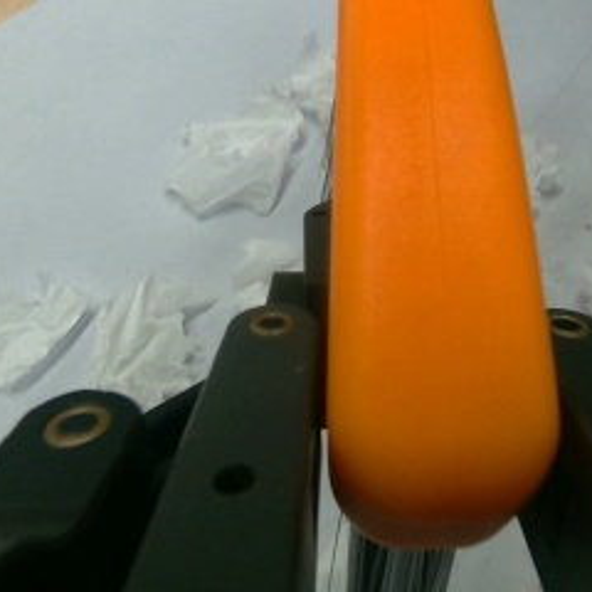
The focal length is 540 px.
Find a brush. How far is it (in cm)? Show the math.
Location: (435, 270)
Opposite edges: (329, 296), (541, 291)
Size in pixels = sqrt((541 - 329)**2 + (296 - 291)**2) = 212 px
Actual size ~ 2.9 cm
Depth = focal length * actual size / size in pixels = 540 * 2.9 / 212 = 7.4 cm
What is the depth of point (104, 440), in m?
0.062
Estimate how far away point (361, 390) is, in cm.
6.7
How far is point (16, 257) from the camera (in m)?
0.231
